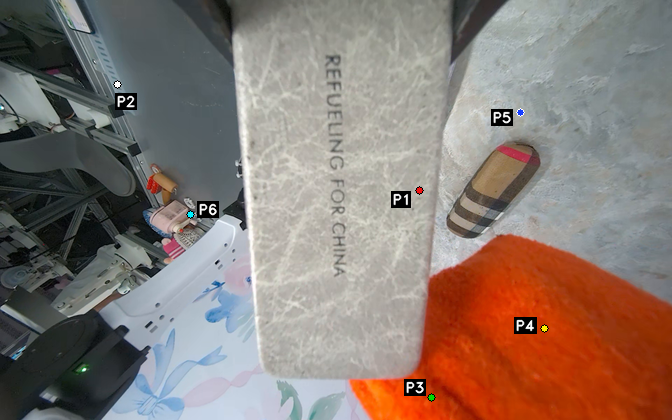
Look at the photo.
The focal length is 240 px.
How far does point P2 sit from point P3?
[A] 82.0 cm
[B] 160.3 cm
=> [A] 82.0 cm
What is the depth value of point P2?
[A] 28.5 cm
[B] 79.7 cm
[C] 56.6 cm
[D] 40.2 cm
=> [C] 56.6 cm
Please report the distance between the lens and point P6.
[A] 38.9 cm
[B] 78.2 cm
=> [B] 78.2 cm
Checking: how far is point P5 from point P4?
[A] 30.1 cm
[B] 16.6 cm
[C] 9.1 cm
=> [A] 30.1 cm
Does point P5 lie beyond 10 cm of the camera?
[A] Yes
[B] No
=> [A] Yes
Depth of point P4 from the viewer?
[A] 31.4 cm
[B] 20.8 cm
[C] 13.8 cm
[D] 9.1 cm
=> [D] 9.1 cm
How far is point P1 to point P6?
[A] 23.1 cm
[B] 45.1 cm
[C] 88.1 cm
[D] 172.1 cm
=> [C] 88.1 cm
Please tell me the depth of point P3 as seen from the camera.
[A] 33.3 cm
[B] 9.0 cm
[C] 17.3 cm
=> [B] 9.0 cm
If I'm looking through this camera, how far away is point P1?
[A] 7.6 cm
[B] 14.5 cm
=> [A] 7.6 cm
